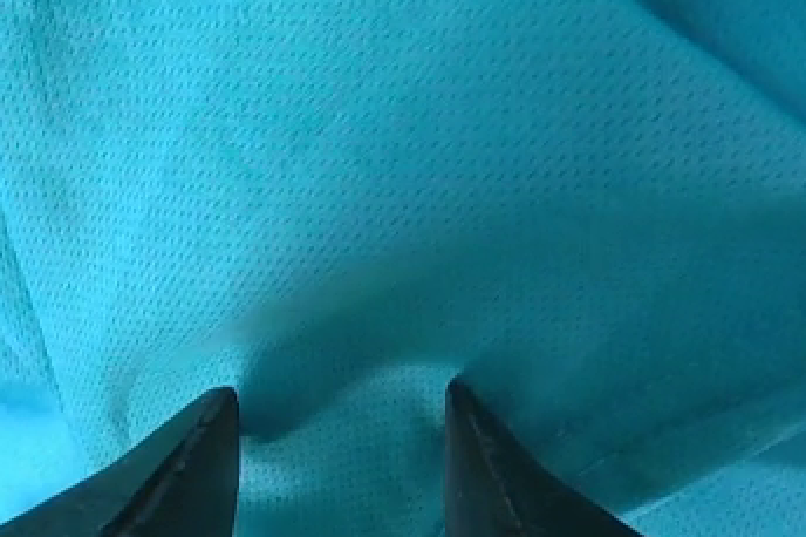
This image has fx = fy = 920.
Right or left: which way to slide the gripper toward the cloth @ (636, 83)?

My answer: right.

How far ahead of the fingertips is the cloth, measured along the gripper's pointing direction (meters)?

0.009m along the approach axis.

